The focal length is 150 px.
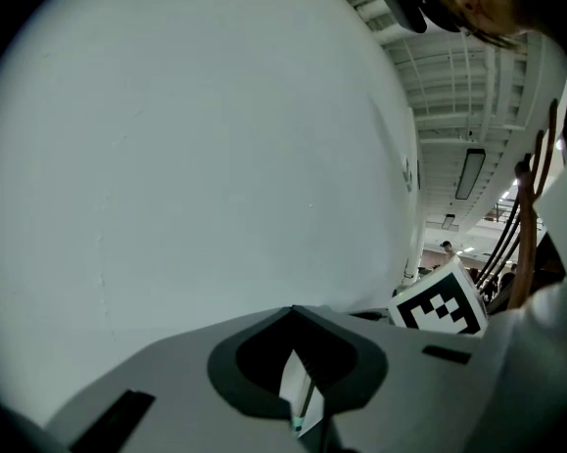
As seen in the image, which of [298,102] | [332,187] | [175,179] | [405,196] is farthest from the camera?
[405,196]

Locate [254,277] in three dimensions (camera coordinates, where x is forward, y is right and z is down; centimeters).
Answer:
(11.5, -2.4, 4.1)

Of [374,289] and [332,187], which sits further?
[374,289]

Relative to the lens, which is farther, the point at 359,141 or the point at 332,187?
the point at 359,141

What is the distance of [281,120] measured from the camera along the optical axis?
0.379 ft

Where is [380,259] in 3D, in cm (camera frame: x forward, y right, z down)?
(33.9, 25.5, 8.7)

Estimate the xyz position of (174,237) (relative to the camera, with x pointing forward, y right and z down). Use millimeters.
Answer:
(78, -65, 6)

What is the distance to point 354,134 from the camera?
0.198 m

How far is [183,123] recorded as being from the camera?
7.2 cm

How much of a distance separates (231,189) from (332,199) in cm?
12.1

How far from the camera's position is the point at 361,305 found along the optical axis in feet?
0.970

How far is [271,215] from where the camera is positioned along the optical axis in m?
0.121

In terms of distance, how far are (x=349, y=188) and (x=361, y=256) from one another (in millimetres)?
135

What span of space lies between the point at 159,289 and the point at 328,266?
175mm

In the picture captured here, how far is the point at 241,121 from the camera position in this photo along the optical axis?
9.4 cm

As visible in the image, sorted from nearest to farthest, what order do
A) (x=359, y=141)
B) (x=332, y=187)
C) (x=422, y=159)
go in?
1. (x=332, y=187)
2. (x=359, y=141)
3. (x=422, y=159)

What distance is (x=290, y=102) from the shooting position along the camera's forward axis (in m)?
0.118

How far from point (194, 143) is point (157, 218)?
5.0cm

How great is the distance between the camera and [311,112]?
0.137 m

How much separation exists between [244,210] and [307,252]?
83 millimetres

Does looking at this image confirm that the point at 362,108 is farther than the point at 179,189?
Yes

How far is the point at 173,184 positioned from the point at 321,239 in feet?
0.483

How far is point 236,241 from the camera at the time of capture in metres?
0.104
